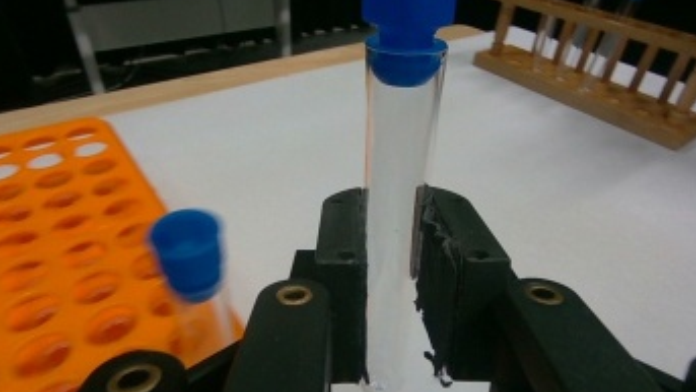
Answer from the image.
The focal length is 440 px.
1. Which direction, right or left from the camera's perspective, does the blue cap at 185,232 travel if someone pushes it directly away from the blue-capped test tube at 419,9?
left
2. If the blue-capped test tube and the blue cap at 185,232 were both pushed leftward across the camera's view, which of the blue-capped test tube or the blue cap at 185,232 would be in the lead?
the blue cap
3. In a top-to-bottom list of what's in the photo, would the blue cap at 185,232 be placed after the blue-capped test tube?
yes
